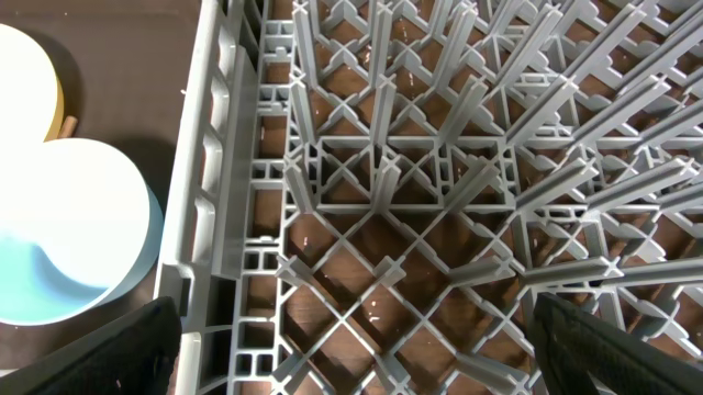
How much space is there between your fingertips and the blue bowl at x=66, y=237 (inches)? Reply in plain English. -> From the end effector fingertips to the blue bowl at x=66, y=237 it is 10.6in.
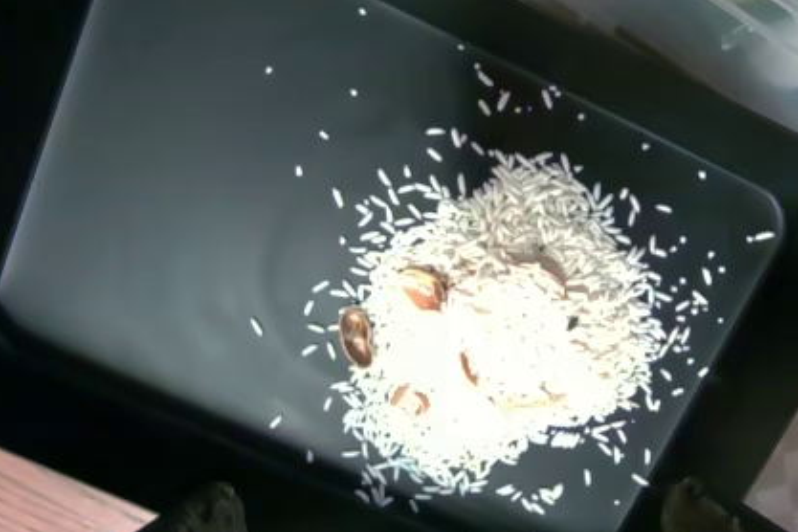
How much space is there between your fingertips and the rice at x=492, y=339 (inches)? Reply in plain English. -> From the end effector fingertips to the rice at x=492, y=339 it is 4.7in.
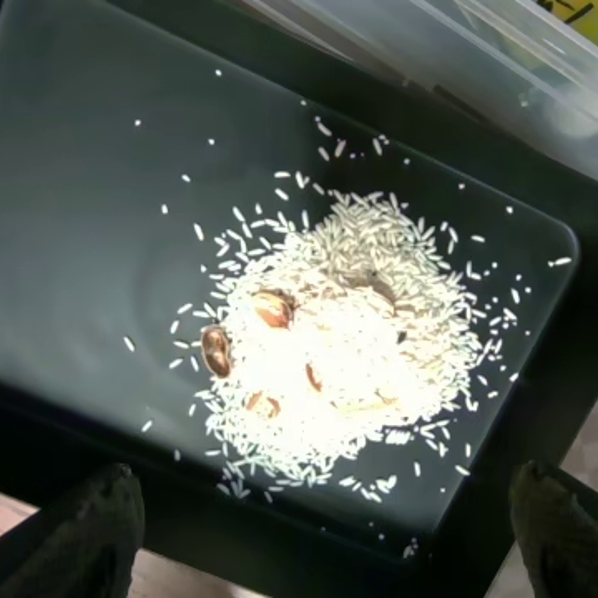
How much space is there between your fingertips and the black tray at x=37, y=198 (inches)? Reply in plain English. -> From the end effector fingertips to the black tray at x=37, y=198 it is 7.1in.
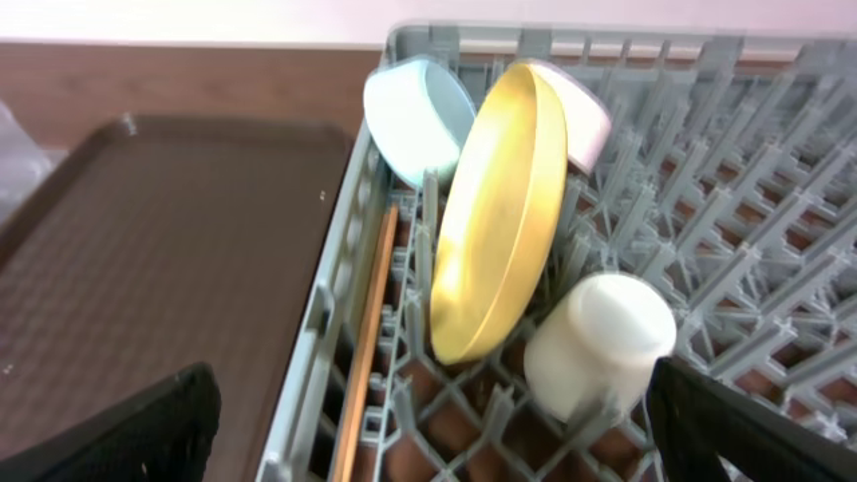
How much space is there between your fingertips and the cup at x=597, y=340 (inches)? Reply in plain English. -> From the end effector fingertips to the cup at x=597, y=340 it is 6.3in.
